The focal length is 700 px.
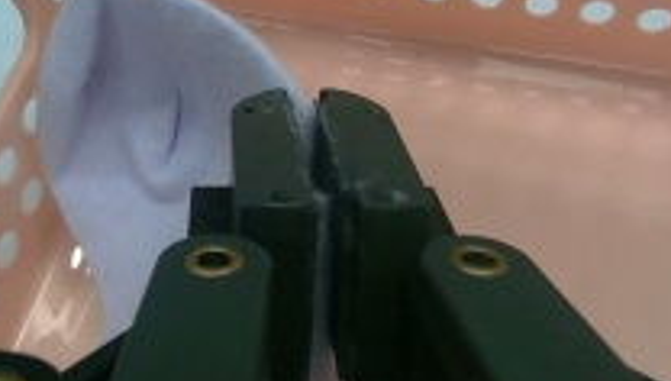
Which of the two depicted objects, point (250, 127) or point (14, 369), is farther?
point (250, 127)

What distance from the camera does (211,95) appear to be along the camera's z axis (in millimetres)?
136

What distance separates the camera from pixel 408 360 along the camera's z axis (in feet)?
0.268

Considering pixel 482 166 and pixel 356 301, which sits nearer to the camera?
pixel 356 301

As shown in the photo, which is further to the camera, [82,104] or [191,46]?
[82,104]

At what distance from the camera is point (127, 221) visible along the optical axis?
0.164m

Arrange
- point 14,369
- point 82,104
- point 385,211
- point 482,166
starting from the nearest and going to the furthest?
point 14,369
point 385,211
point 82,104
point 482,166

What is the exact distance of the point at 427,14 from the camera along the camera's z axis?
0.219 meters

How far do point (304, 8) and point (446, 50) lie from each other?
0.156 ft

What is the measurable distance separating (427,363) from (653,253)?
13.6 cm

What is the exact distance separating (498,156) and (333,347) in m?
0.130

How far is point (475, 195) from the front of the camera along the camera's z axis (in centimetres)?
19.9

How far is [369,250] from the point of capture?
79 mm

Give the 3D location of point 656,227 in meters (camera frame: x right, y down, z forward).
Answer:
(0.082, 0.009, 0.196)

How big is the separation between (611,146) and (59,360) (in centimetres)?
15.9

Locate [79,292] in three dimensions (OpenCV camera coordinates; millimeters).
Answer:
(-68, 27, 184)

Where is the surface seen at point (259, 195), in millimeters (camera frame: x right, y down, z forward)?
(-9, 0, 78)

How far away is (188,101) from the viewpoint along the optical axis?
14.1cm

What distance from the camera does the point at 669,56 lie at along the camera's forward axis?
21.3 cm

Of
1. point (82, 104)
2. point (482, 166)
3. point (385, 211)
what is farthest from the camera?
point (482, 166)

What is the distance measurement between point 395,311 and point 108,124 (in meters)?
0.101

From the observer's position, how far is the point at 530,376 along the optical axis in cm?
5.9

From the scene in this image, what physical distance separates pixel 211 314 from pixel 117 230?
0.360 feet
